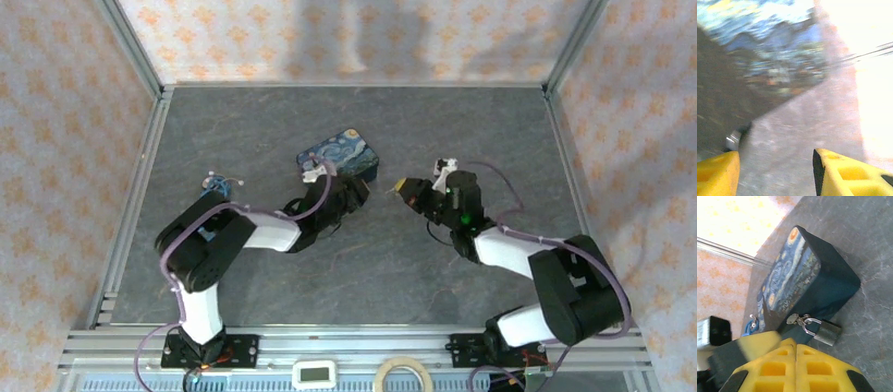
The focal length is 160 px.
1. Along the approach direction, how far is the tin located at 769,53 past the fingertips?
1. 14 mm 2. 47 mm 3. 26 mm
1. 14 mm
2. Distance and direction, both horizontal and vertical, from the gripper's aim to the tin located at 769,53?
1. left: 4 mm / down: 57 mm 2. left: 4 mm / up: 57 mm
2. left: 4 mm / up: 57 mm
